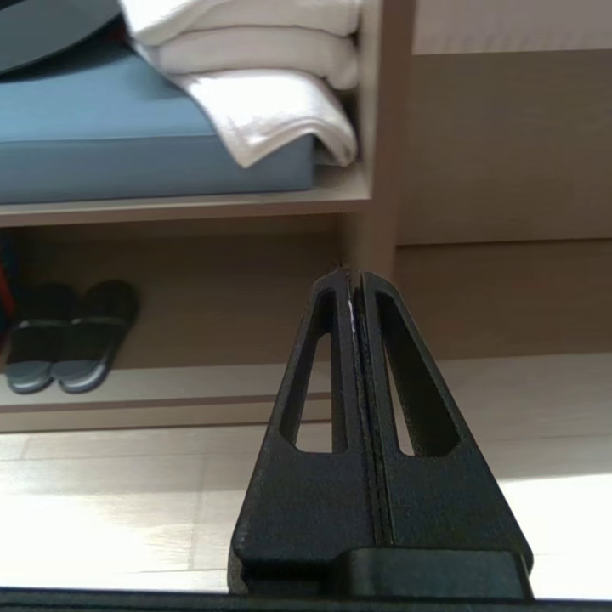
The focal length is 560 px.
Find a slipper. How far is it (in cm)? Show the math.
Pixel: (104, 321)
Edges: (72, 324), (118, 348)
Size in the image = √((118 − 72)² + (348 − 324)²) = 52 px
Actual size ≈ 9.9 cm
Depth = focal length × actual size ÷ size in the image = 560 × 9.9 ÷ 52 = 106.6 cm
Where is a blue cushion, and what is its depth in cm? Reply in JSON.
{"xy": [82, 130], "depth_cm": 67.7}
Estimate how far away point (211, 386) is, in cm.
93.7
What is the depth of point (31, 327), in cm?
100.7
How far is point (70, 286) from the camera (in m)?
1.14
